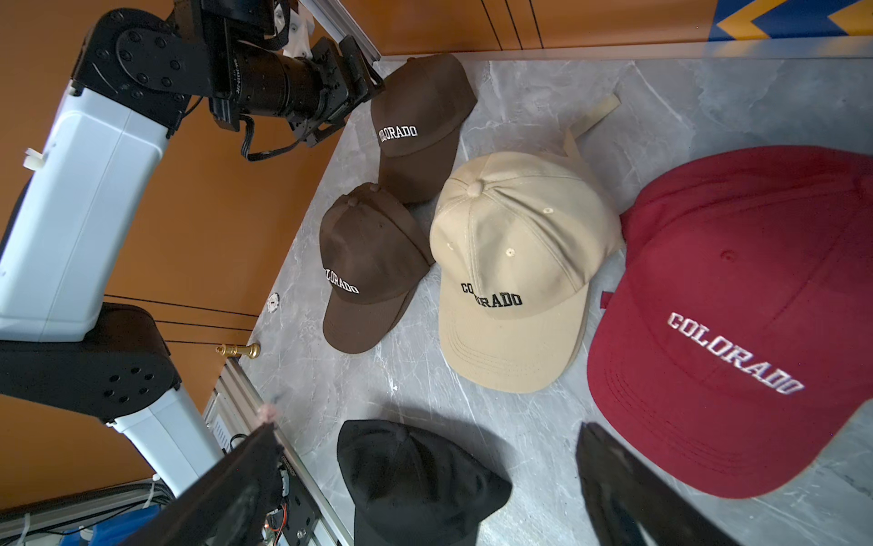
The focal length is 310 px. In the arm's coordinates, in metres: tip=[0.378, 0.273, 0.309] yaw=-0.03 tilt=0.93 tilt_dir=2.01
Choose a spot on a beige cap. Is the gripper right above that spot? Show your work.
Beige cap: pixel (525, 232)
Going straight down, the gripper lands at: (569, 399)
Offset right in the picture ≈ -0.004 m
Offset up in the picture ≈ 0.142 m
Picture right, in the arm's axes = (cos(yaw), sin(yaw)) = (cos(-0.03), sin(-0.03)) = (1.000, -0.030)
Picture up, in the arm's axes = (-sin(yaw), cos(yaw)) = (0.030, 1.000)
Move = offset right * picture right + offset up * picture up = -0.004 * (1.000, -0.030) + 0.142 * (0.030, 1.000) = (0.000, 0.142) m
Target = tip + move = (0.378, 0.273) + (0.000, 0.142) = (0.378, 0.415) m
Distance to move = sqrt(0.000^2 + 0.142^2) = 0.142 m
Lined up (within 0.02 m)? 0.142 >= 0.02, so no
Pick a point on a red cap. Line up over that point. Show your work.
Red cap: pixel (732, 362)
Going straight down, the gripper lands at: (569, 399)
Offset right in the picture ≈ 0.121 m
Offset up in the picture ≈ 0.030 m
Picture right, in the arm's axes = (cos(yaw), sin(yaw)) = (cos(-0.03), sin(-0.03)) = (1.000, -0.030)
Picture up, in the arm's axes = (-sin(yaw), cos(yaw)) = (0.030, 1.000)
Move = offset right * picture right + offset up * picture up = 0.121 * (1.000, -0.030) + 0.030 * (0.030, 1.000) = (0.122, 0.026) m
Target = tip + move = (0.378, 0.273) + (0.122, 0.026) = (0.500, 0.299) m
Distance to move = sqrt(0.122^2 + 0.026^2) = 0.125 m
Lined up to begin with (within 0.02 m)? 0.125 >= 0.02, so no
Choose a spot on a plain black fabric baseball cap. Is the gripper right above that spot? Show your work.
Plain black fabric baseball cap: pixel (425, 493)
Going straight down, the gripper lands at: (569, 399)
Offset right in the picture ≈ -0.140 m
Offset up in the picture ≈ -0.087 m
Picture right, in the arm's axes = (cos(yaw), sin(yaw)) = (cos(-0.03), sin(-0.03)) = (1.000, -0.030)
Picture up, in the arm's axes = (-sin(yaw), cos(yaw)) = (0.030, 1.000)
Move = offset right * picture right + offset up * picture up = -0.140 * (1.000, -0.030) + (-0.087) * (0.030, 1.000) = (-0.143, -0.083) m
Target = tip + move = (0.378, 0.273) + (-0.143, -0.083) = (0.235, 0.190) m
Distance to move = sqrt((-0.143)^2 + (-0.083)^2) = 0.165 m
Lined up (within 0.02 m)? 0.165 >= 0.02, so no
